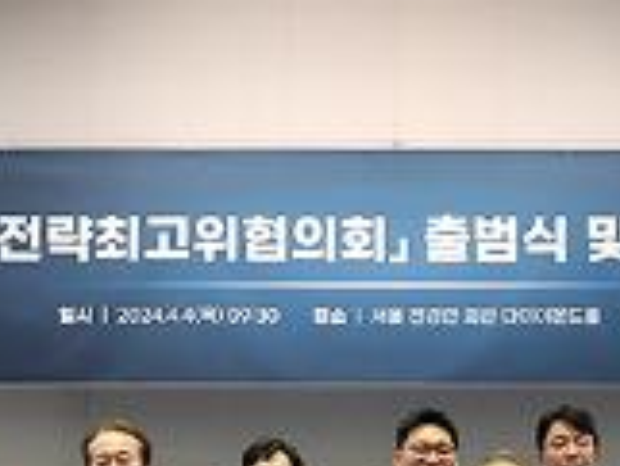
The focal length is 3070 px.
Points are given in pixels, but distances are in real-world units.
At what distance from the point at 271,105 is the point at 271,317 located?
64 centimetres

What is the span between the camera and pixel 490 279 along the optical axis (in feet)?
27.4

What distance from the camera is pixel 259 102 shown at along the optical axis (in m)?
8.63

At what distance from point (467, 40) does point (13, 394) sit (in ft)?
5.30

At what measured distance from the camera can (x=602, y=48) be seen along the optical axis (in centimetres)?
862

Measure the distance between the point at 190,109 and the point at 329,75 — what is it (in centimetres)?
40

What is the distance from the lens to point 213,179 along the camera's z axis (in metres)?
8.38

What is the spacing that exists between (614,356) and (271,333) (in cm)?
94

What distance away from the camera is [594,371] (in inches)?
328

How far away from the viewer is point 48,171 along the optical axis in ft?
27.4

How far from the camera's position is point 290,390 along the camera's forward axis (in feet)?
28.2

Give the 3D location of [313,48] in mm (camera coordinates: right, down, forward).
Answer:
(12, -520, 8646)

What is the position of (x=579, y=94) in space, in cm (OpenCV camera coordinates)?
(76, -39, 860)

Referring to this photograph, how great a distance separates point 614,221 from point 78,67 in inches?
61.8

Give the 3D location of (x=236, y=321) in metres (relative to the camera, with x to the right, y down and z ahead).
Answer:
(-0.20, 0.24, 8.37)

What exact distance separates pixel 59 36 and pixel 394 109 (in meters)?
0.96

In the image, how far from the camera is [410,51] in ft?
28.3

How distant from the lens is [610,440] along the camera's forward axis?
8.57 metres
